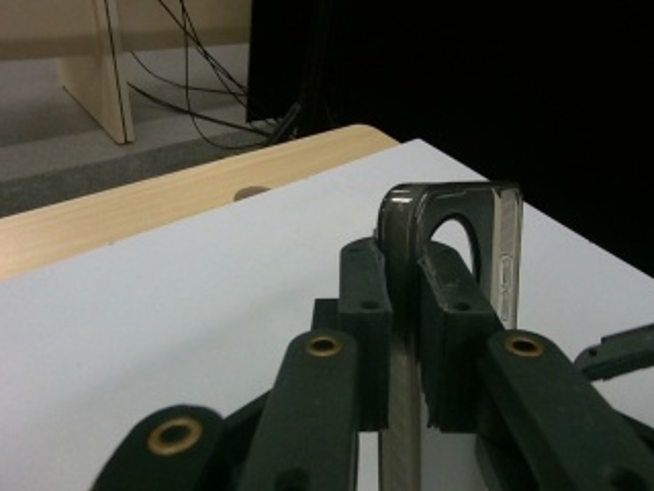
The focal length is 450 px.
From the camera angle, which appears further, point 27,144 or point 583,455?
point 27,144

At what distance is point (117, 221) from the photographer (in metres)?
0.418

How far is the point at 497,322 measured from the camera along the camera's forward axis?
0.076 metres

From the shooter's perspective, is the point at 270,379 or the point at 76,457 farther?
the point at 270,379

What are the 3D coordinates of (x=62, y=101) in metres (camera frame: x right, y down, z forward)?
(-1.078, -0.591, 1.888)

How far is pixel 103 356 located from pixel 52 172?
148.7 cm

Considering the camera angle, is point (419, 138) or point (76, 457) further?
point (419, 138)

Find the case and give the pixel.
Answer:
(458, 219)

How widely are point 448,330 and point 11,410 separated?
0.274m

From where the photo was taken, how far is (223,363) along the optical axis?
29.6 cm

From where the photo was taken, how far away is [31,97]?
1.880 metres

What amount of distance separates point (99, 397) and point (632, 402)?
0.365 m

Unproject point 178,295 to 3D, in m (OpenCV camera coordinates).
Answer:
(-0.108, 0.037, 0.335)

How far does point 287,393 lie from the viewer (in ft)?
0.201

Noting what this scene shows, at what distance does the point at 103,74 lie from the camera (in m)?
1.555

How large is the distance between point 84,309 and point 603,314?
420 millimetres

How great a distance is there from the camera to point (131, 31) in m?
1.486

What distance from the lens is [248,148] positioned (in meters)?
1.797
